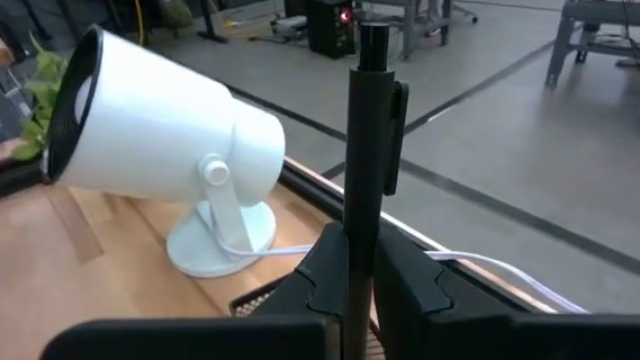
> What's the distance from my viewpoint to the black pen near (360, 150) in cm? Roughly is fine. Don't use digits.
nine centimetres
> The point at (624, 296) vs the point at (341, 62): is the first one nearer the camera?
yes
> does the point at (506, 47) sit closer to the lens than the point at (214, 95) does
no
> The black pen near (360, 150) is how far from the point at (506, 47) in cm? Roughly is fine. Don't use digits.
three hundred sixty-seven centimetres
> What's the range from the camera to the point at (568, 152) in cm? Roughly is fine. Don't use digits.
one hundred eighty-three centimetres
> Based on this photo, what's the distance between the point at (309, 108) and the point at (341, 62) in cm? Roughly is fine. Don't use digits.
ninety-six centimetres
